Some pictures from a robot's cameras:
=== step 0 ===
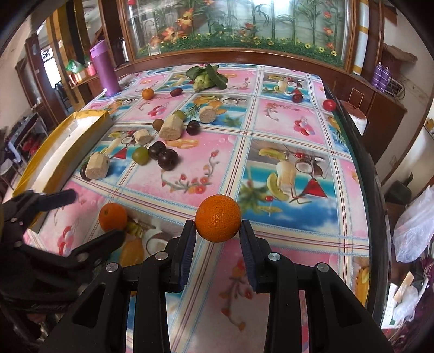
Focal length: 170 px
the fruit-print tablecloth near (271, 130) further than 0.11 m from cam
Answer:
yes
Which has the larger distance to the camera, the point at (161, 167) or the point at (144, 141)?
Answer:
the point at (144, 141)
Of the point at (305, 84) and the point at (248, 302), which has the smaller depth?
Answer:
the point at (248, 302)
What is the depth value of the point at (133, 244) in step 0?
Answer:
approx. 0.152 m
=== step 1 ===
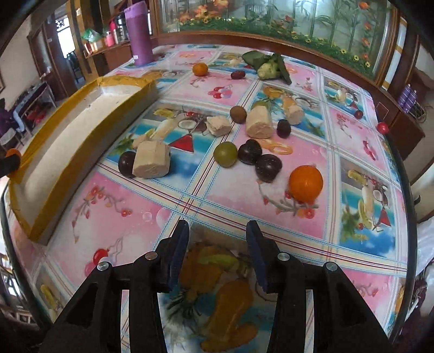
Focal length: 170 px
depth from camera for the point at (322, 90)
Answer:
approx. 0.293 m
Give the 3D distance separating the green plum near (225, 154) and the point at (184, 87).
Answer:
approx. 0.198 m
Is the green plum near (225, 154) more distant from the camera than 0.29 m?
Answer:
no
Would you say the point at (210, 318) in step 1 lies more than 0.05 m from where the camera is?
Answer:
yes
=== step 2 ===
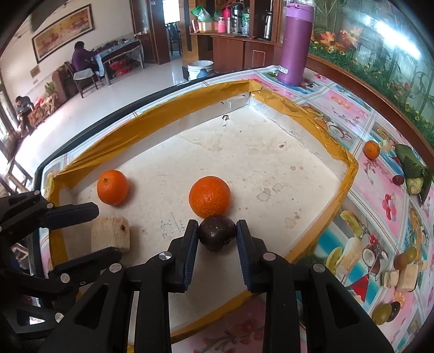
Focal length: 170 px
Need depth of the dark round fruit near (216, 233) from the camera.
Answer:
approx. 0.108 m
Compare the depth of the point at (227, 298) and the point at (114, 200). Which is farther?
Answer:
the point at (114, 200)
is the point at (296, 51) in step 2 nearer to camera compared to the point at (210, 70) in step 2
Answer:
yes
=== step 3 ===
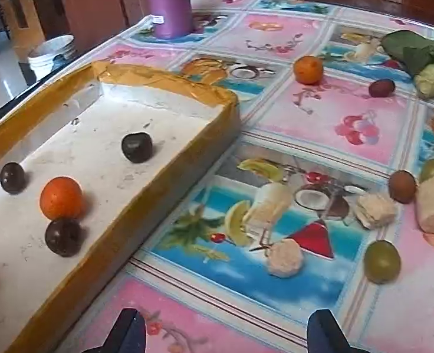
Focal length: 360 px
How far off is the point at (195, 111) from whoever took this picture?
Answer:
approx. 0.330 m
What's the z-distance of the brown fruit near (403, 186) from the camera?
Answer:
approx. 0.231 m
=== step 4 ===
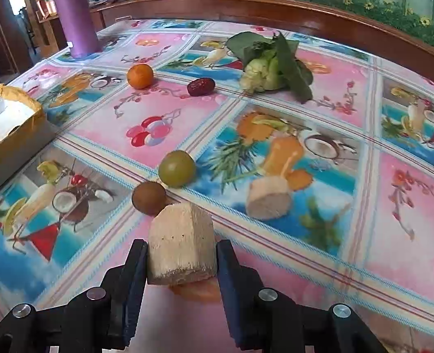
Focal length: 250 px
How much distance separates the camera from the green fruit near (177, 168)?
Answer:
approx. 0.166 m
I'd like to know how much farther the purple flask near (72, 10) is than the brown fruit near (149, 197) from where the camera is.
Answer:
approx. 0.182 m
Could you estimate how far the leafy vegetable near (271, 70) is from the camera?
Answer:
approx. 0.241 m
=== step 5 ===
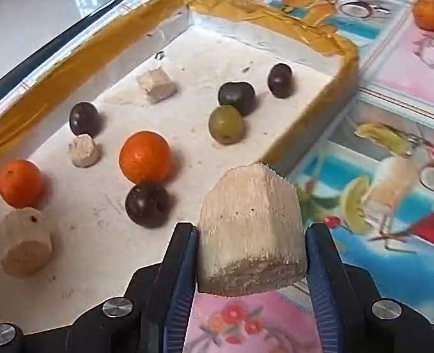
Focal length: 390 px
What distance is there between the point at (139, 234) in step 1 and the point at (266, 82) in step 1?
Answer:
approx. 0.342 m
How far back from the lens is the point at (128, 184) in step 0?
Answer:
approx. 0.202 m
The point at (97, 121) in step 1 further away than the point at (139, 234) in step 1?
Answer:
yes
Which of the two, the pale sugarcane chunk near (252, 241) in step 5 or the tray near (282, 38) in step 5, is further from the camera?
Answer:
the tray
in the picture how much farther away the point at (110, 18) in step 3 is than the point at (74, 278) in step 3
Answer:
approx. 1.312 m
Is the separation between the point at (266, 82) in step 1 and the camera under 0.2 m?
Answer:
no
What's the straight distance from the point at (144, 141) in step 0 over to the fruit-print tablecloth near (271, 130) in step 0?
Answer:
approx. 0.204 m
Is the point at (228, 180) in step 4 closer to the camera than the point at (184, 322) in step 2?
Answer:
no
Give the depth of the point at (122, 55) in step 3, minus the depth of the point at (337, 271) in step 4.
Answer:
0.362 m
